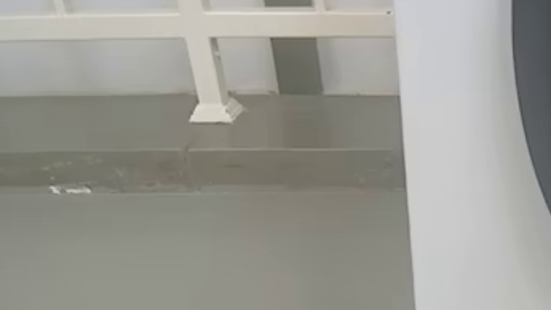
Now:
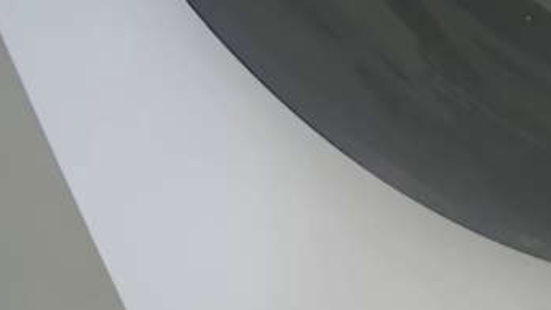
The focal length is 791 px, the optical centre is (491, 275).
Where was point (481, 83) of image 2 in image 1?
out of view
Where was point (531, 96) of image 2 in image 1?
out of view
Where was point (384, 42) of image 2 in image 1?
out of view
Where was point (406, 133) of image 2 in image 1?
out of view
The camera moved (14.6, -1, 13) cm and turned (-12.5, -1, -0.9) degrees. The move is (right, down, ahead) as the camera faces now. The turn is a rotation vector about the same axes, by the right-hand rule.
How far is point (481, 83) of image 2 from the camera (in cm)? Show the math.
Match in image 1: out of view, so can't triangulate
Estimated depth: about 27.1 cm
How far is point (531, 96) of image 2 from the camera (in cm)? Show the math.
Match in image 1: out of view, so can't triangulate
Estimated depth: about 27.4 cm
